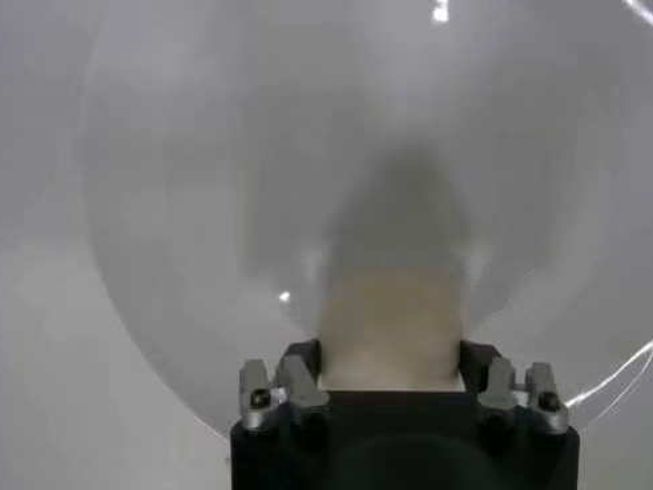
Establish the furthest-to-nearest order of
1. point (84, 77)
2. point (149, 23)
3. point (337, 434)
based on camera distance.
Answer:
point (84, 77) > point (149, 23) > point (337, 434)

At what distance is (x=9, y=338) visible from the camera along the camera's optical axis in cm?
25.6

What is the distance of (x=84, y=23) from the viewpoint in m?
0.24

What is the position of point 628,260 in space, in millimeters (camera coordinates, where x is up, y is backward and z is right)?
(-8, -225, 168)

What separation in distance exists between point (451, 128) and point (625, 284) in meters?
0.13

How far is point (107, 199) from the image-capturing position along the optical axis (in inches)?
8.90

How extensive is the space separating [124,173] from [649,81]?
272mm

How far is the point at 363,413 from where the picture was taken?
0.15 meters

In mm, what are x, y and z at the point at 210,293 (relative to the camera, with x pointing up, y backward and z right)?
(-26, -241, -61)

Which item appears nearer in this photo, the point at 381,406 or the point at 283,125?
the point at 381,406

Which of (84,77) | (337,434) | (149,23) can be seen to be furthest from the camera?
(84,77)

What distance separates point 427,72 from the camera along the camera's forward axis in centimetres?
22.5

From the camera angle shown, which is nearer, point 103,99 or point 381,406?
point 381,406

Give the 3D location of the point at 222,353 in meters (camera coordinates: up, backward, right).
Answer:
(-0.059, -0.244, -0.056)

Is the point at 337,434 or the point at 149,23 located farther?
the point at 149,23

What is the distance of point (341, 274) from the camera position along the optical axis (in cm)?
23.8

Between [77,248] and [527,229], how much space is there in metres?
0.25

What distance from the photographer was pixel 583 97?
21.9 cm

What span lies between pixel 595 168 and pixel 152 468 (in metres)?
0.30

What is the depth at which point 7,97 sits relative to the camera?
0.801ft

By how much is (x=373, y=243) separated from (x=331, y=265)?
26 millimetres

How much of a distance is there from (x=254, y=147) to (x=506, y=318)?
16.6 centimetres

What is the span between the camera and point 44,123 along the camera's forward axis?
9.62 inches
